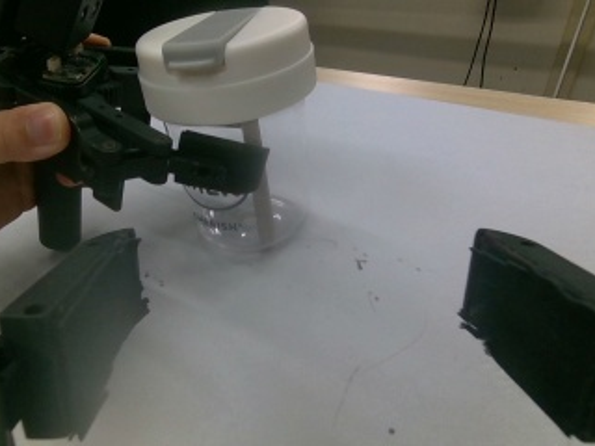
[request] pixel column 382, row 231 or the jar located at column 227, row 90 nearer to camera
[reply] The jar located at column 227, row 90
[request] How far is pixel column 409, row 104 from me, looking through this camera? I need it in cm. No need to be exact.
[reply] About 37 centimetres
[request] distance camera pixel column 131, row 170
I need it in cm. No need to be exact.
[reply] About 15 centimetres
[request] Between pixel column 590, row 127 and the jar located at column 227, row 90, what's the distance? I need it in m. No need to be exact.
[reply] About 0.29 metres
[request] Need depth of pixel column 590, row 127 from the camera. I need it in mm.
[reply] About 318 millimetres
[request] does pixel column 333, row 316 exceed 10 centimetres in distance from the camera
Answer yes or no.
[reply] Yes
